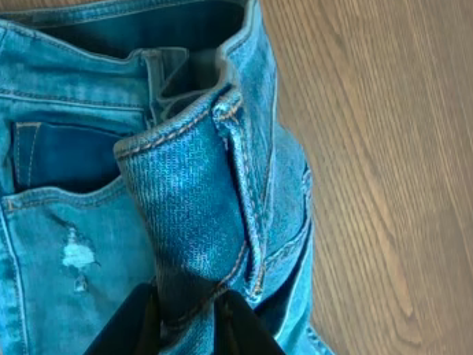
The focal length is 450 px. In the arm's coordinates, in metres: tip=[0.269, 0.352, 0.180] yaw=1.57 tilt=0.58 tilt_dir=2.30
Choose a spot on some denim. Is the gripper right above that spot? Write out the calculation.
Denim: at (108, 210)
Spot straight below the gripper: (50, 183)
Error right in the picture ≈ 0.031 m
Error up in the picture ≈ -0.016 m
Picture right, in the arm's axes = (cos(yaw), sin(yaw)) = (cos(1.57), sin(1.57)) = (0.001, 1.000)
Picture up, in the arm's axes = (-sin(yaw), cos(yaw)) = (-1.000, 0.001)
Move = error right · picture right + error up · picture up = 0.031 · (0.001, 1.000) + (-0.016) · (-1.000, 0.001) = (0.016, 0.031) m
Goal = tip + move = (0.269, 0.352) + (0.016, 0.031) = (0.285, 0.383) m
Distance to move = √(0.016² + 0.031²) = 0.035 m
Lined up (within 0.02 m)? 0.035 ≥ 0.02, so no
